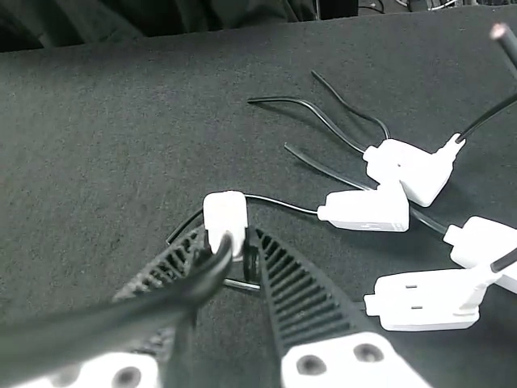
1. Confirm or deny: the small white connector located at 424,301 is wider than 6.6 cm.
No
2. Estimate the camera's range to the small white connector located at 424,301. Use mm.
199 mm
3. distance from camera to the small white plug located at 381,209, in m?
0.236 m
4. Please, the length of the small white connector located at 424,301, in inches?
2.5 in
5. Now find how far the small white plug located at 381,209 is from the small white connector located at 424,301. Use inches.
2.4 in
